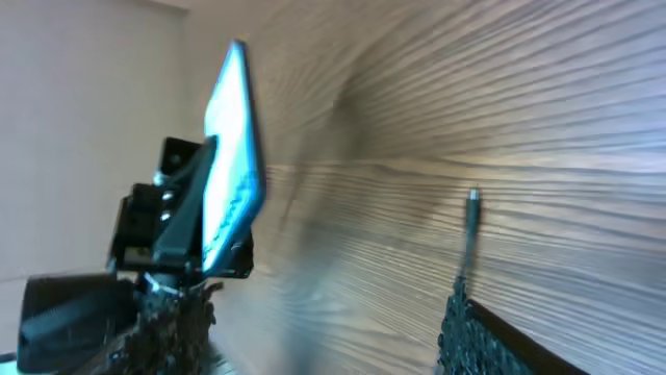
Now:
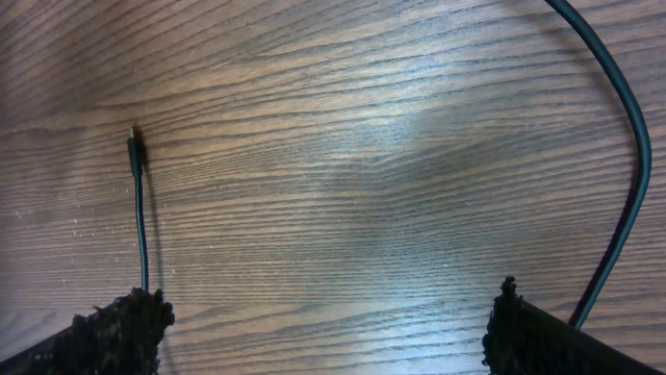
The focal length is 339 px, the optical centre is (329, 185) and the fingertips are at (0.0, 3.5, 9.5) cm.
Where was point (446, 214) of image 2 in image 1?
out of view
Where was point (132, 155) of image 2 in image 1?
[469, 214]
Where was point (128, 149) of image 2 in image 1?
[463, 206]
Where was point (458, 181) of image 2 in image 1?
out of view
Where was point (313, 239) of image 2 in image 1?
out of view
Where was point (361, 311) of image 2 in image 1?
out of view
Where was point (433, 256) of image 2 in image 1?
out of view
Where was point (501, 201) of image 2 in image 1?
out of view
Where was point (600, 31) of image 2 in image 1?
out of view
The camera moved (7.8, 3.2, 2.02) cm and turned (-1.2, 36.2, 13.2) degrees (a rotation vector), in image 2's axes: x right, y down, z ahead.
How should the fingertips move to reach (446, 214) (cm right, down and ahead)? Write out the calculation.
Match in image 1: out of view, so can't triangulate
Depth by eye: about 19.1 cm
Right of the camera = (x - centre x) * depth / focal length = (446 - 329) * 19.1 / 339 = 6.6 cm
Down from the camera = (y - centre y) * depth / focal length = (214 - 185) * 19.1 / 339 = 1.6 cm
Offset = (right, down, depth) - fingertips = (6.6, 1.6, 19.1) - (0.0, 3.5, 9.5) = (6.6, -1.9, 9.6) cm
Is that point where the fingertips would close? no
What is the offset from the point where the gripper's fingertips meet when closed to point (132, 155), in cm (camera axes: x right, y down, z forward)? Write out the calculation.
Match in image 1: (469, 214)
Lens distortion: small
Without the rotation = (469, 214) rotated by (1.2, -36.2, -13.2) degrees = (250, 199)
Disparity in x = 250 - 132 = 118 px
Pixels from centre = 250 - 329 = -79 px
Depth = (focal length * move right - pixels from centre * move ahead) / disparity = (339 * 7.8 - (-79) * 2.02) / 118 = (2644.2 - (-159.58)) / 118 = 2803.78 / 118 = 23.8 cm
Right of the camera = (x - centre x) * depth / focal length = (132 - 329) * 23.8 / 339 = -13.8 cm
Down from the camera = (y - centre y) * depth / focal length = (155 - 185) * 23.8 / 339 = -2.1 cm
Offset = (right, down, depth) - fingertips = (-13.8, -2.1, 23.8) - (0.0, 3.5, 9.5) = (-13.8, -5.6, 14.3) cm
Is that point where the fingertips would close? no
